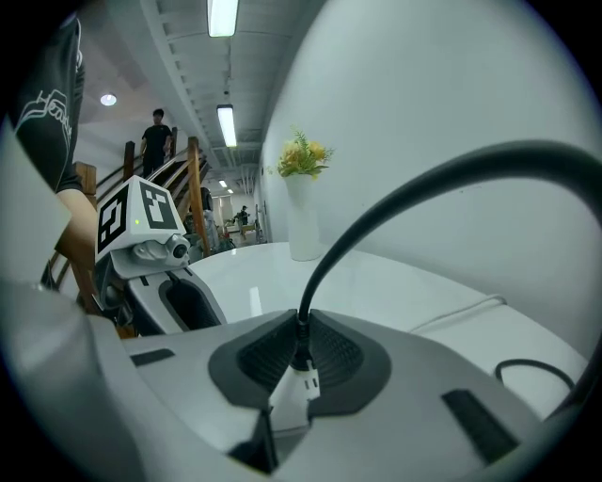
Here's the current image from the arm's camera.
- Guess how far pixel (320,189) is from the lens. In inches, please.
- About 28.5 inches.
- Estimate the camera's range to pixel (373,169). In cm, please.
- Somewhere near 39.0 centimeters.
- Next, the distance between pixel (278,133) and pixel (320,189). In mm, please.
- Estimated: 1201 millimeters.
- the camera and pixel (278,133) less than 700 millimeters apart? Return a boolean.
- false
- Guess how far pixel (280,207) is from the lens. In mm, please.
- About 1781 millimeters from the camera.
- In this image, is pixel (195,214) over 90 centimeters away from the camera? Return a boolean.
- true
